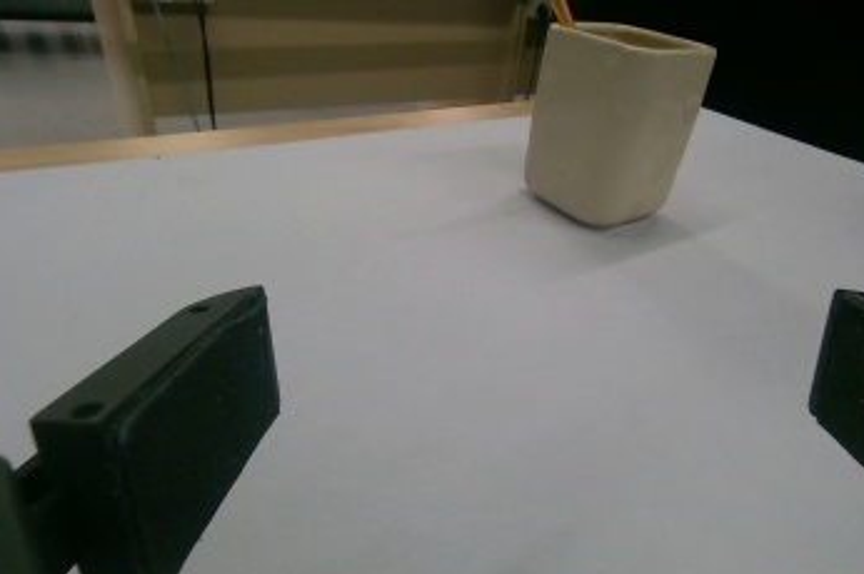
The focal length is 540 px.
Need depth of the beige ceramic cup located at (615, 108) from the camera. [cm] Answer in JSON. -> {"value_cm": 30.1}
